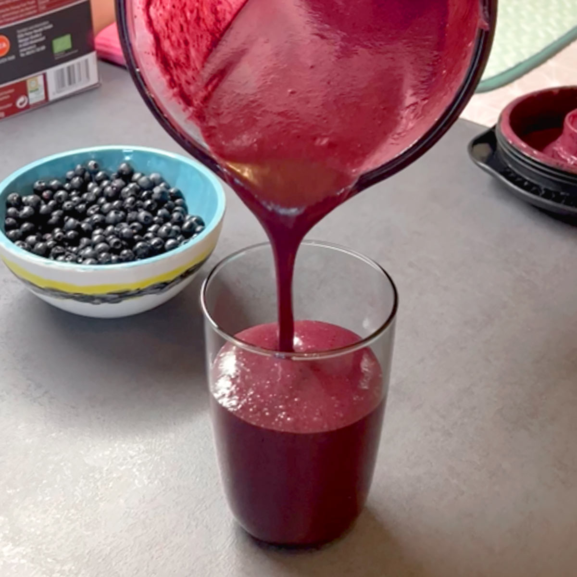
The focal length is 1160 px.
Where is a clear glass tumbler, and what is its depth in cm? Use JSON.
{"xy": [299, 392], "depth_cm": 44.6}
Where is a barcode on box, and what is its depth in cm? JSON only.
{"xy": [72, 77], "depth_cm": 77.1}
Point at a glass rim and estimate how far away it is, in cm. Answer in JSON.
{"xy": [300, 356], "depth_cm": 43.0}
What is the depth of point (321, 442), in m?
0.447
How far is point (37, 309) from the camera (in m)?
0.569
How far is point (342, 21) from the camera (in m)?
0.436
